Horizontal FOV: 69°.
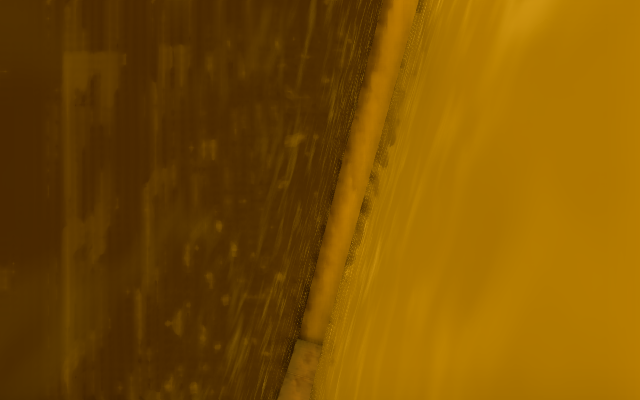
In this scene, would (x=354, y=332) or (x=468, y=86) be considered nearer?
(x=468, y=86)

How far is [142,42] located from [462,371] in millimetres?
122

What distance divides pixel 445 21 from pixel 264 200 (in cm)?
19.3

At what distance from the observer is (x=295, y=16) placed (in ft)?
1.057

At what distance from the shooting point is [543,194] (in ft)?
0.237

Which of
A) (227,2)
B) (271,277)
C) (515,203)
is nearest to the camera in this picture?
(515,203)

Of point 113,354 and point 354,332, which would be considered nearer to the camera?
point 113,354

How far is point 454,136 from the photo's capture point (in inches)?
6.46

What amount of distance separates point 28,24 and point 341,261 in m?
1.624

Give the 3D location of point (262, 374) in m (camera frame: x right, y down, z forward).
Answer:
(-0.097, 0.294, 0.788)

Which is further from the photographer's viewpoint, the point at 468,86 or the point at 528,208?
the point at 468,86

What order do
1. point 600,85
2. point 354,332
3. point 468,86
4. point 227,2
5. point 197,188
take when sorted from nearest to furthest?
point 600,85
point 468,86
point 227,2
point 197,188
point 354,332

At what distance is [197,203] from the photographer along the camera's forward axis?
0.738 ft

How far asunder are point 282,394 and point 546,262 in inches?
64.66

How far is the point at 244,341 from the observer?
1.610ft

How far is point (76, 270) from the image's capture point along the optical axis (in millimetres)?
136

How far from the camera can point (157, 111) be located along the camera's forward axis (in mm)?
159

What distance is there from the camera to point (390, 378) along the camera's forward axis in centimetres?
16.0

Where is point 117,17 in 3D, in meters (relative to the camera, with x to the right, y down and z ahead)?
(-0.053, -0.048, 0.122)

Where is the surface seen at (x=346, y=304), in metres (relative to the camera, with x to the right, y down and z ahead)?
(0.038, 0.148, 0.664)

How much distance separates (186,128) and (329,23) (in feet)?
1.105

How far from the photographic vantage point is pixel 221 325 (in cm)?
35.5

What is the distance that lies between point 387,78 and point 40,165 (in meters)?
1.410
